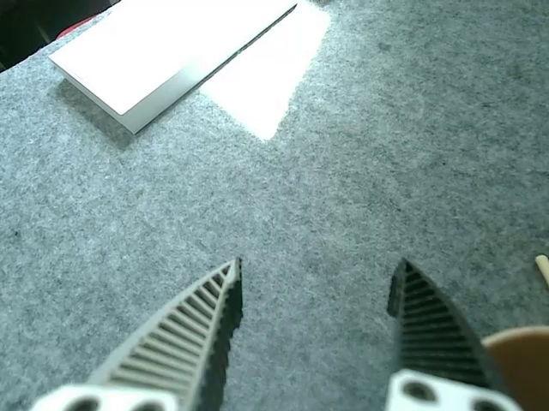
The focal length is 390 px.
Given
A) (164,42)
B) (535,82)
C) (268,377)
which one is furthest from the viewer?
(164,42)

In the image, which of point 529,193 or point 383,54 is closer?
point 529,193

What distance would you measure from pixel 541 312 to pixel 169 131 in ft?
0.834

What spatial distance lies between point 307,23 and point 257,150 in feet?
0.438

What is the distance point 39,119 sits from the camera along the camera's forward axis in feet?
1.000

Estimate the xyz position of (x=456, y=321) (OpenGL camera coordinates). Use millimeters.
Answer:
(46, -29, -97)

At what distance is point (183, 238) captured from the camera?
9.48 inches

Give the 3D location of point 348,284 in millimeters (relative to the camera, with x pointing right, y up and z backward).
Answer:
(42, -44, -215)

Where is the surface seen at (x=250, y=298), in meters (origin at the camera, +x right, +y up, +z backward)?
(-0.013, -0.052, -0.218)

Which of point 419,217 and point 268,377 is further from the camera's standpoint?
point 419,217

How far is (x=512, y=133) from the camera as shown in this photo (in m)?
0.250

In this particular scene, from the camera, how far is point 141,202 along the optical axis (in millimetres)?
257

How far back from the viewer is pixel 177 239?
0.241 metres

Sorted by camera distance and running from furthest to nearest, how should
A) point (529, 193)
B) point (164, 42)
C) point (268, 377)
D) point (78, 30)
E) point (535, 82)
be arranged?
point (78, 30) → point (164, 42) → point (535, 82) → point (529, 193) → point (268, 377)

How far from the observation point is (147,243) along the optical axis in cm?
24.2

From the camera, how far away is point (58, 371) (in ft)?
0.687

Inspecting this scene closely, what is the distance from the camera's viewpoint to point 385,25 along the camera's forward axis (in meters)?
0.312

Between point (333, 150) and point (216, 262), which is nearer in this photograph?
point (216, 262)

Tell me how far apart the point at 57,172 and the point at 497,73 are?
32.1 cm

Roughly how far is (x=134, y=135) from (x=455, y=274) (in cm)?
23.3

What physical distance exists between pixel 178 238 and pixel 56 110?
163mm

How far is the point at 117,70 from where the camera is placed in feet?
0.950

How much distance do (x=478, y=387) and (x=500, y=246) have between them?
16.2 cm
